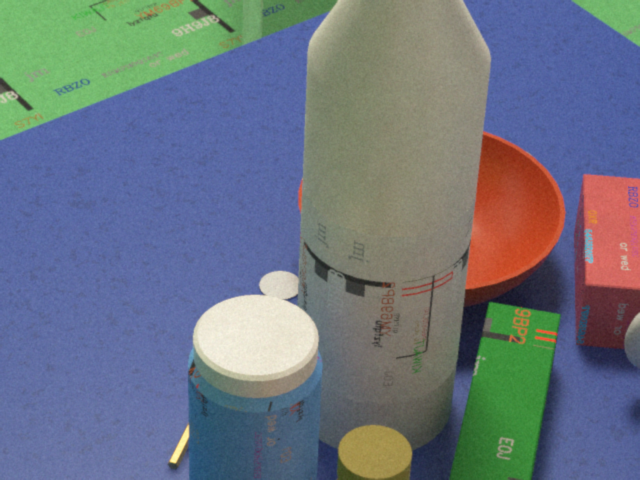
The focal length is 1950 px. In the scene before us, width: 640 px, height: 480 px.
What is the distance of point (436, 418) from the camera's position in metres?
1.054

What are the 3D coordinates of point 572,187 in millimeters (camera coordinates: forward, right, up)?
(1236, 160, 33)

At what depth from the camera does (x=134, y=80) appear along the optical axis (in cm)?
289.2

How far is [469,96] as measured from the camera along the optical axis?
2.999 feet

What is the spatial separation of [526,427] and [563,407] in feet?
0.239

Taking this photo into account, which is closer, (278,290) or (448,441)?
(448,441)

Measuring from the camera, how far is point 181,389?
42.71 inches

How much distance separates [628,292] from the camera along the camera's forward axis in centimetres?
109.5

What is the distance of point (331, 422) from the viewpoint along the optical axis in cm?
104.5

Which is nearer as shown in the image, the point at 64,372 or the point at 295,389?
the point at 295,389

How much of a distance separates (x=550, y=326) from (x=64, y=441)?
0.898ft

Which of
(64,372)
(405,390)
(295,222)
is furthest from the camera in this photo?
(295,222)

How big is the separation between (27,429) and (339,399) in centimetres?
17.2

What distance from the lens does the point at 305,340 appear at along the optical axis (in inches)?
36.49

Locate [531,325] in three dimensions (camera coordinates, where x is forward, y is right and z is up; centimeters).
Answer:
(107.8, 11.7, -4.7)

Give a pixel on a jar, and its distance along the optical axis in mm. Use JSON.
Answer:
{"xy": [254, 392], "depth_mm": 912}

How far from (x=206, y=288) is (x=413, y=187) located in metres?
0.250

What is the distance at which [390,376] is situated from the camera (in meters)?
1.013
